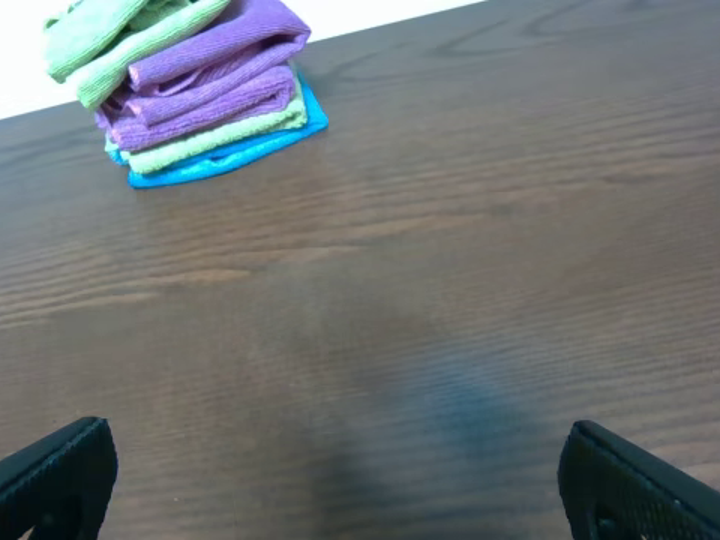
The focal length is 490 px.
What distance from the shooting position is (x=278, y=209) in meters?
0.355

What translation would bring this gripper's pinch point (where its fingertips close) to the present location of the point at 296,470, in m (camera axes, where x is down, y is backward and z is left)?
(0.059, -0.128, 0.023)

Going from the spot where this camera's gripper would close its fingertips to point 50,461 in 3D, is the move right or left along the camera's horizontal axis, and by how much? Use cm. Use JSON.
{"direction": "left", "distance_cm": 4.2}

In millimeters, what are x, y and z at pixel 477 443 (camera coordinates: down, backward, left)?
(78, -221, -52)

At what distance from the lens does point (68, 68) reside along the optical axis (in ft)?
1.050

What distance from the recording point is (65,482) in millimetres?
78

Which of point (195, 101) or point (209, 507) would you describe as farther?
point (195, 101)

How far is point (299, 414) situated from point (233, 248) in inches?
5.45

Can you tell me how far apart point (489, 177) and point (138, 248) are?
257 millimetres

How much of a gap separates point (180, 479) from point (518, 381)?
168 mm

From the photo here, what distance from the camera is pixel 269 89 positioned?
1.215ft

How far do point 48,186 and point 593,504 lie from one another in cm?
48.3

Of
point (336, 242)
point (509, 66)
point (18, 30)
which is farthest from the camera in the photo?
point (18, 30)

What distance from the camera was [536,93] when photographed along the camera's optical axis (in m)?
0.410

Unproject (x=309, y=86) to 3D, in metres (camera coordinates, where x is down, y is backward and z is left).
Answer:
(-0.182, -0.481, 0.051)

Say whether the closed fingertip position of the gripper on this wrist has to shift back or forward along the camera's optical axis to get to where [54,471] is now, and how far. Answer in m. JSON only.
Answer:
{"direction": "back", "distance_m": 0.021}

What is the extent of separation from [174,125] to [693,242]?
0.348m

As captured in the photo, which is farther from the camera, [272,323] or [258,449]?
[272,323]

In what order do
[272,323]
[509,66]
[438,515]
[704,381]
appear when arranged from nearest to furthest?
[438,515]
[704,381]
[272,323]
[509,66]

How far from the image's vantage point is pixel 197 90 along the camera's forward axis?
35.2cm

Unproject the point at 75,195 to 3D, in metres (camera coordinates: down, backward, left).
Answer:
(-0.065, -0.409, 0.248)

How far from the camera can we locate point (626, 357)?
0.789 feet

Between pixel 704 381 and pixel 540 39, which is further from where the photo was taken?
pixel 540 39

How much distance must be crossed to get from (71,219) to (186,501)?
10.70 inches

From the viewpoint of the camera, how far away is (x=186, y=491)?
223 millimetres

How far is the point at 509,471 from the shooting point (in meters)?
0.211

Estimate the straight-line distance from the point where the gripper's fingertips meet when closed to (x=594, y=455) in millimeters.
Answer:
48
